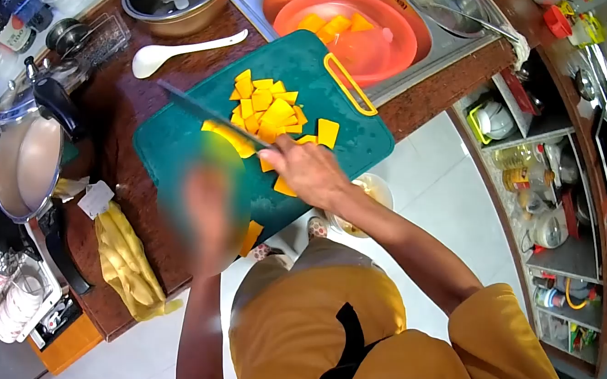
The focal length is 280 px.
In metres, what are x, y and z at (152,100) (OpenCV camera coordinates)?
(-0.277, -0.172, 0.451)

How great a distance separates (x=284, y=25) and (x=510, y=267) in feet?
6.891

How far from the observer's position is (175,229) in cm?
43.8

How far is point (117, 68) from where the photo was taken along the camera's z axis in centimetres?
44.1

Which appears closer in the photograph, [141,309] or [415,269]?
[415,269]

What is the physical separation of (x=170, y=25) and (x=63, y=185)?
34.6cm

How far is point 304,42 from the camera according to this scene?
0.488m

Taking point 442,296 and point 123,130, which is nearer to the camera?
point 442,296

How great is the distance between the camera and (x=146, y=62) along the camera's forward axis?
0.424m

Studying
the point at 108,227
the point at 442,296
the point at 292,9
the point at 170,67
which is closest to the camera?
the point at 442,296

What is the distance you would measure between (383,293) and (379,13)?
2.180ft

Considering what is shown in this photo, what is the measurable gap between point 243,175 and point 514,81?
1.370 metres

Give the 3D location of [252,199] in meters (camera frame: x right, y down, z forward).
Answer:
(-0.083, 0.016, 0.452)

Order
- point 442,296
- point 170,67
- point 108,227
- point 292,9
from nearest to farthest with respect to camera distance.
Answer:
point 442,296
point 108,227
point 170,67
point 292,9

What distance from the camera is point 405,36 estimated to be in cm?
60.7

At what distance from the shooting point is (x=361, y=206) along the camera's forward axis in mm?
326

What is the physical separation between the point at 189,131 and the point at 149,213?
0.517 ft

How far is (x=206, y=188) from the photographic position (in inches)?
17.29

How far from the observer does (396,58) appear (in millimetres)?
668

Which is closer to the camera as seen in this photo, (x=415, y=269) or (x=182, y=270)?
(x=415, y=269)

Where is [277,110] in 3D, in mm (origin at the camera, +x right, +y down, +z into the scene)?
(-41, -128, 444)

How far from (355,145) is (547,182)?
1505 millimetres

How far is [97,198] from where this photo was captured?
1.286ft
